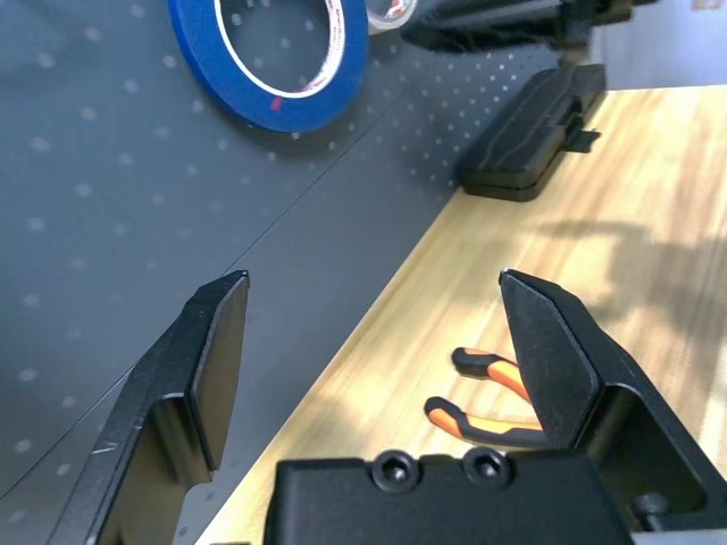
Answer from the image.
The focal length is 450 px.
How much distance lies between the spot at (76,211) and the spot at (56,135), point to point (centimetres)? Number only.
3.6
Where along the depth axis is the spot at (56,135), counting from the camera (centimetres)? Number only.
20.3
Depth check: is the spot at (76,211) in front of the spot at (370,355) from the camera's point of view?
Yes.
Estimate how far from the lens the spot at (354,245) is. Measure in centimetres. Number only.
39.2
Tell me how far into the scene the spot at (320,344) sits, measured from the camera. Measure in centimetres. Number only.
38.1
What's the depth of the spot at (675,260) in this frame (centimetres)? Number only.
37.2
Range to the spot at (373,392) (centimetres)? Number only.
36.1
